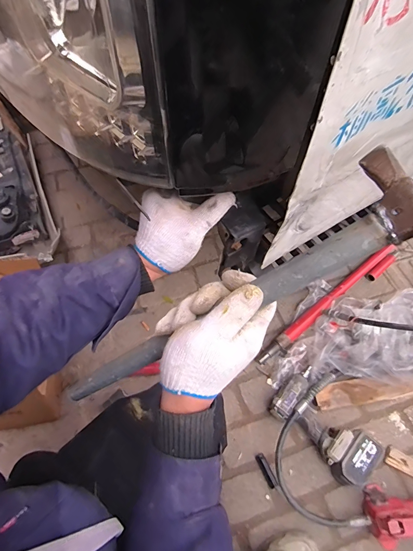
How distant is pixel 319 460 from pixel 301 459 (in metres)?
0.043

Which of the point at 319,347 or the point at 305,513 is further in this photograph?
the point at 319,347

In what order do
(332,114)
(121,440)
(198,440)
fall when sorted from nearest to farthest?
1. (332,114)
2. (198,440)
3. (121,440)

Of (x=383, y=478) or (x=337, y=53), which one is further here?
(x=383, y=478)

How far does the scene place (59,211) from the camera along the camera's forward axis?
3.969 ft

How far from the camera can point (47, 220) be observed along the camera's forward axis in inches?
44.78

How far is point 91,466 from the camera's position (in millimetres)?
496

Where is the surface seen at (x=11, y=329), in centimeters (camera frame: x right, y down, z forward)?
(-20.1, 5.5, 33.6)

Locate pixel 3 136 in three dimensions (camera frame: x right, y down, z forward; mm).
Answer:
(-830, -570, 1338)

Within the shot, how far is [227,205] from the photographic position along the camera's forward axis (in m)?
0.386

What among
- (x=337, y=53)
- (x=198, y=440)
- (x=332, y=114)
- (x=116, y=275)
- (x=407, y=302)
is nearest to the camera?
(x=337, y=53)

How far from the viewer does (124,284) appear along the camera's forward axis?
0.390 meters

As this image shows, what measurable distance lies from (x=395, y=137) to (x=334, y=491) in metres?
0.776

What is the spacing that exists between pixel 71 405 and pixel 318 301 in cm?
76.9

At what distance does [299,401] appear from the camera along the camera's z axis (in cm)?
81.9

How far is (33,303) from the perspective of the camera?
0.362m

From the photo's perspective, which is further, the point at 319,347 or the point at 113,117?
the point at 319,347

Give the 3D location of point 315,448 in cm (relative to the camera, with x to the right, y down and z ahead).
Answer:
(27.3, 43.1, 81.4)

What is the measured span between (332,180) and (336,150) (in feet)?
0.236

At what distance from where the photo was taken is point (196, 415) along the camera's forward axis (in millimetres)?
309

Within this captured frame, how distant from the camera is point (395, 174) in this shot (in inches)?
9.48

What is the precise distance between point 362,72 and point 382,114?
102 millimetres

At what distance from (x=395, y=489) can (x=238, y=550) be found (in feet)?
1.310
